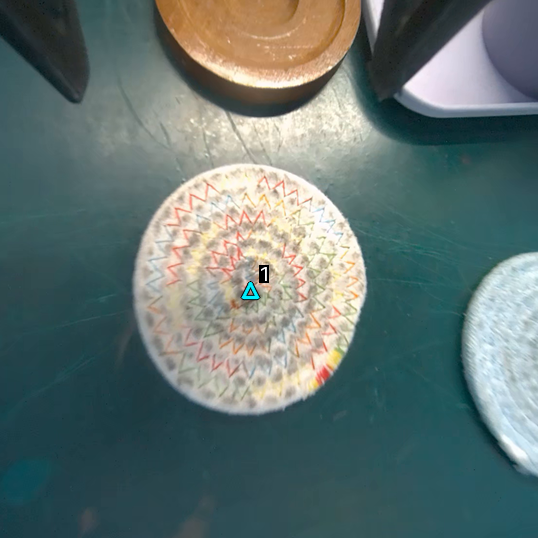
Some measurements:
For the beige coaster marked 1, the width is 106 mm.
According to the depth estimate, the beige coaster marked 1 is 153 mm from the camera.
